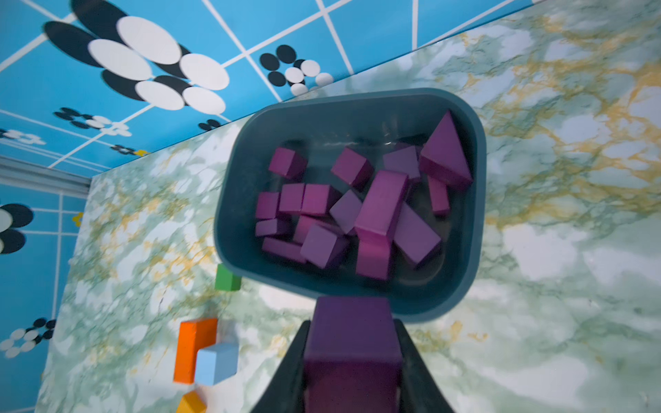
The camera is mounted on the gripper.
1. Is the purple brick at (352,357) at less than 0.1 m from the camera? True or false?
True.
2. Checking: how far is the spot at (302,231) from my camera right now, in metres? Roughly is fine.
0.25 m.
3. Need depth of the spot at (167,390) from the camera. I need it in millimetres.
294 mm.
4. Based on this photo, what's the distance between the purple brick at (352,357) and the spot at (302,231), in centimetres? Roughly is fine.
19 cm.
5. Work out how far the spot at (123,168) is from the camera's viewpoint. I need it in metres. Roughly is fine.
0.47 m.
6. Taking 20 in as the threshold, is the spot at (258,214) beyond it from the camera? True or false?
False.
